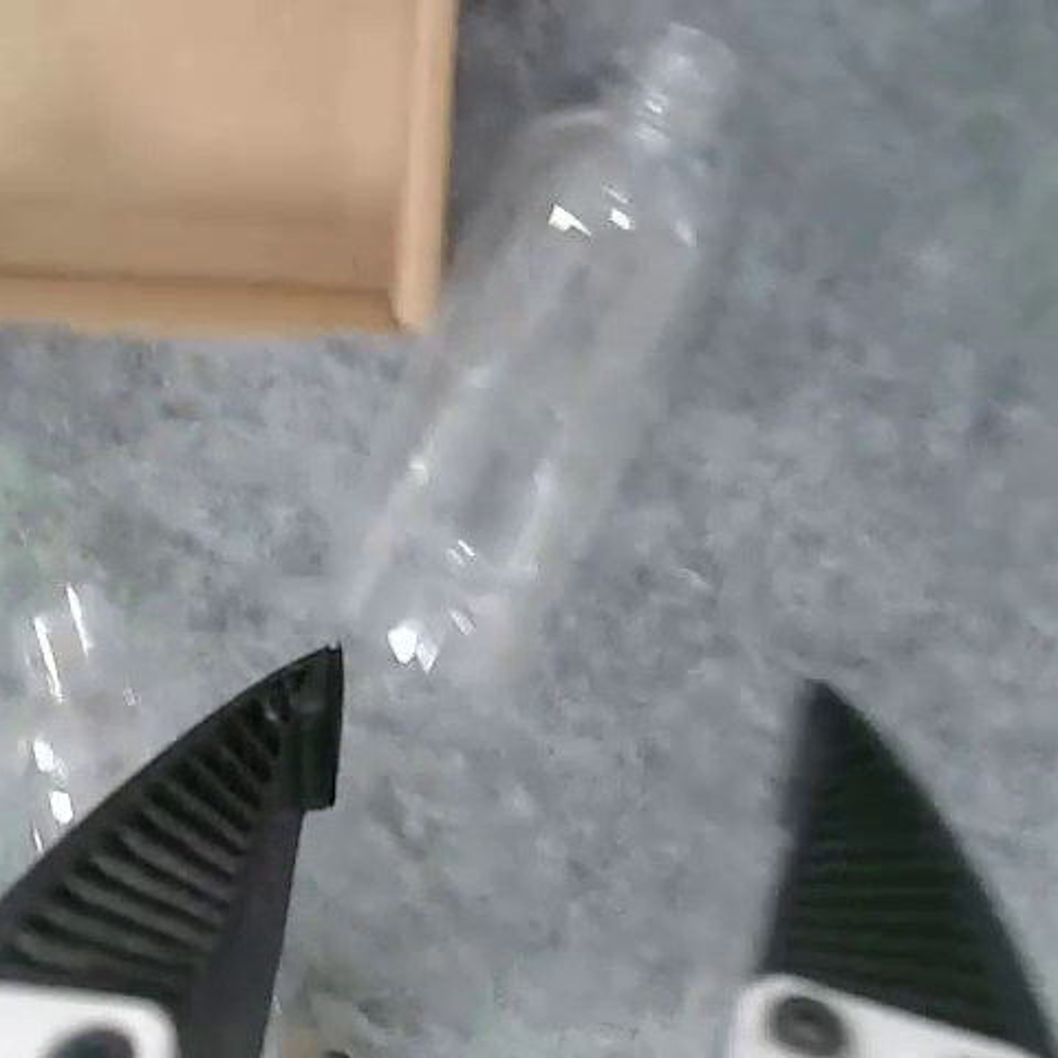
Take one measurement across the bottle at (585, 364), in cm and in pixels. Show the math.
Real span ≈ 4.8 cm
Edge pixels: (444, 307), (662, 396)
Span in the image = √((662 − 444)² + (396 − 307)²) = 235 px
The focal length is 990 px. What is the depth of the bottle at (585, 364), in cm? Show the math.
Distance from the camera = focal length × real span / span in the image = 990 × 4.8 / 235 = 20.2 cm
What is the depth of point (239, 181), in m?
0.20
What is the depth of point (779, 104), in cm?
18.4
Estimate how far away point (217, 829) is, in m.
0.10
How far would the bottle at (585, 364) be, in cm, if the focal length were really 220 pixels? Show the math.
Distance from the camera = focal length × real span / span in the image = 220 × 4.8 / 235 = 4.5 cm
